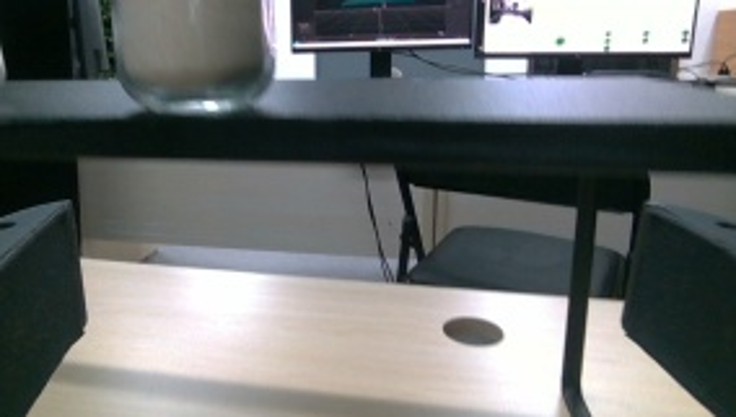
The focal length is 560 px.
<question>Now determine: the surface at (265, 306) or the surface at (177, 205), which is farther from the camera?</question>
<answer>the surface at (177, 205)</answer>
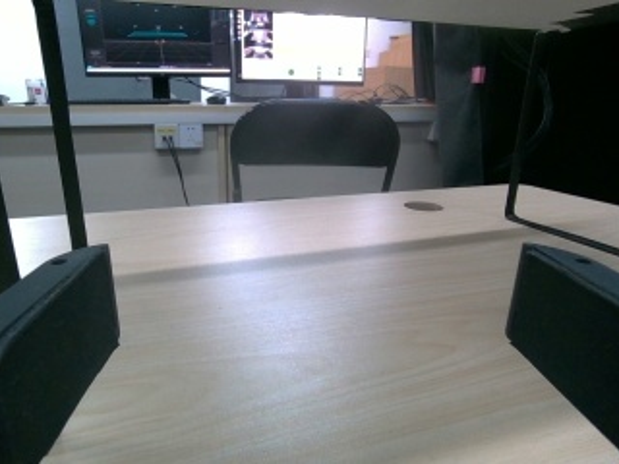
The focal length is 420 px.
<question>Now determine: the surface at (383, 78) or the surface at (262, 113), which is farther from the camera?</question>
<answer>the surface at (383, 78)</answer>
